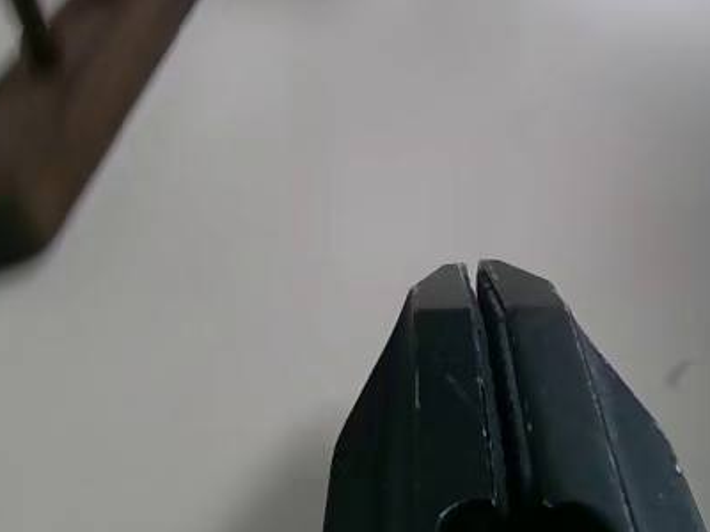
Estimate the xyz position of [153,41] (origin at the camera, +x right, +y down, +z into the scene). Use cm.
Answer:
(-5.6, -6.3, 19.8)

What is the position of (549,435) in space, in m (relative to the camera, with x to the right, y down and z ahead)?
(0.018, 0.015, 0.063)

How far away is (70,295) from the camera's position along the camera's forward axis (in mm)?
151

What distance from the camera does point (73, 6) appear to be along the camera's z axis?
0.181 metres

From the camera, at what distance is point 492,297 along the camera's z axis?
0.082 metres

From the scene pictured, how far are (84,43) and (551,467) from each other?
0.155 metres

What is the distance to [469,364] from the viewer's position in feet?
0.233

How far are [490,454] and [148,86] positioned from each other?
0.551ft

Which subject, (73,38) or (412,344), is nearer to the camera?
(412,344)

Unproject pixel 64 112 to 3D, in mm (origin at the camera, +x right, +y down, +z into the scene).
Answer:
(-63, -34, 155)

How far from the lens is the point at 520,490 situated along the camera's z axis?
0.200ft

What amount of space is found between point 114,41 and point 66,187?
4.1 centimetres

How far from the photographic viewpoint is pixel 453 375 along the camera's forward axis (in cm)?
7.0

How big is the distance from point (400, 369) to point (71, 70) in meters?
0.127

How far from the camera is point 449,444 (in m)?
0.064

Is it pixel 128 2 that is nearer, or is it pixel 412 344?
pixel 412 344

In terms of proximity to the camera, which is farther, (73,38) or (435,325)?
(73,38)

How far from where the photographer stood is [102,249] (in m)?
0.159

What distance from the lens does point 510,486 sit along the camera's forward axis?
2.45 inches

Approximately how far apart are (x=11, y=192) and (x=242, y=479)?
7.2 cm

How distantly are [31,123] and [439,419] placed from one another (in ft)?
0.402
